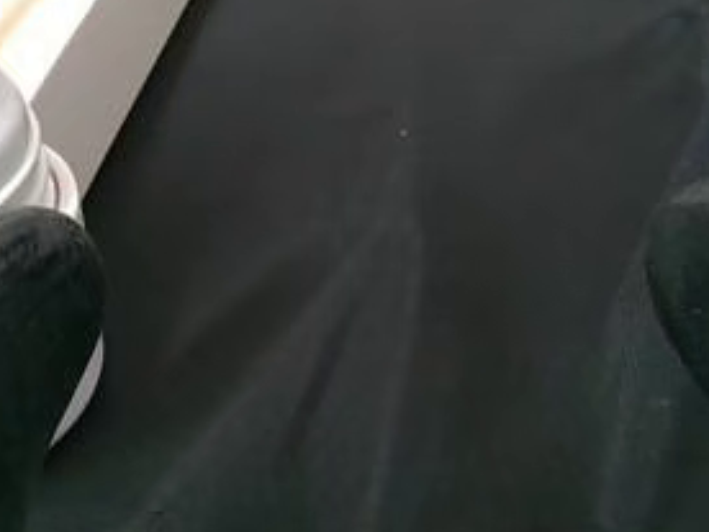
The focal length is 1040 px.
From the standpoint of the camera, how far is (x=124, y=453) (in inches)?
6.86

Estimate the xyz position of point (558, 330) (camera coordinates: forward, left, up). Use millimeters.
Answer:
(194, -37, -11)

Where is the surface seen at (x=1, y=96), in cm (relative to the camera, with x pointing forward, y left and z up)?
(15.8, 5.6, 2.7)

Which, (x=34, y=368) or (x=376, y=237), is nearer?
(x=34, y=368)

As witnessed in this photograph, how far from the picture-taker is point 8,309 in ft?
0.271

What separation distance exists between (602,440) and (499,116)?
0.095 meters

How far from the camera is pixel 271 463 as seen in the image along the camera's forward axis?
173mm

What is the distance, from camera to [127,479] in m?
0.171

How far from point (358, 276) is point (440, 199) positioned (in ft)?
0.098

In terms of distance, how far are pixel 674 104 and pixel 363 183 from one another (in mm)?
77

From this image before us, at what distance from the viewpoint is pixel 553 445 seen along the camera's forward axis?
17.5 centimetres

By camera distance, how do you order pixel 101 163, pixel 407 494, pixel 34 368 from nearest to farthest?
pixel 34 368 → pixel 407 494 → pixel 101 163

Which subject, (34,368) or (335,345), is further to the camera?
(335,345)

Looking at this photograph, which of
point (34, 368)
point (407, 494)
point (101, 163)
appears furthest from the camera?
point (101, 163)

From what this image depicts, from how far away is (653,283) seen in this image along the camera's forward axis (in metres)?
0.105

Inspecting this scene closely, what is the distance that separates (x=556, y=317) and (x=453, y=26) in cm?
10.9

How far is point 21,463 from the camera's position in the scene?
8.3 cm

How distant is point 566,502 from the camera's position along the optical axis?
0.548 ft

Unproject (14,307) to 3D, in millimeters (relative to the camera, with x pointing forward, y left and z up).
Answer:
(83, 28, -3)

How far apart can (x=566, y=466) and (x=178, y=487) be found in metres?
0.062

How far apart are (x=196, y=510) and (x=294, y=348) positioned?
0.121 ft

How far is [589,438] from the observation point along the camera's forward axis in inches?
6.90
